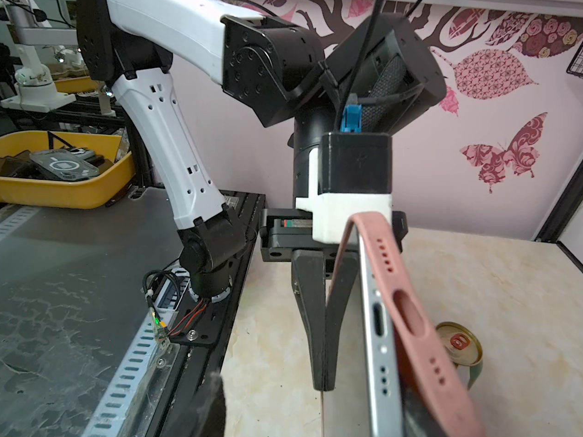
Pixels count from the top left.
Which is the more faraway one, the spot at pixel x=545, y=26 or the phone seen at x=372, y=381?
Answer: The spot at pixel x=545, y=26, it's more distant.
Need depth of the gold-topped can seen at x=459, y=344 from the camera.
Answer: Estimated at 0.352 m.
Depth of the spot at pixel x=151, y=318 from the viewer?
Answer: Roughly 0.468 m from the viewpoint.
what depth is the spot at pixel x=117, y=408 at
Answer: I'd estimate 0.383 m.
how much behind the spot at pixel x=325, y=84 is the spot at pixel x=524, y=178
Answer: My estimate is 0.487 m.
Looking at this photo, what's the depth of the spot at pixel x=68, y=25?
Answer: Somewhere near 0.675 m.
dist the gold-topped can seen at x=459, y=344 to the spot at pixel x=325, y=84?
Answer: Best guess: 0.311 m.
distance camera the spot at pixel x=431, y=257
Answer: I'd say 0.648 m.
